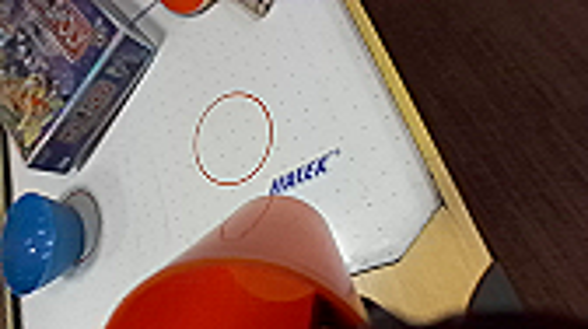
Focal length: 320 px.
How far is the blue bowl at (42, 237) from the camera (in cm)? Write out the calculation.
Actual span: about 14.1 cm
Opposite edges: (42, 197), (42, 285)
Apparent span = 285 - 197 = 88 px
Distance from the camera = focal length * actual span / apparent span = 320 * 14.1 / 88 = 51.3 cm
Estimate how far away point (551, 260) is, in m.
0.831
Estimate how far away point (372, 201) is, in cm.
31.5
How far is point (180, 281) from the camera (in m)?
0.108
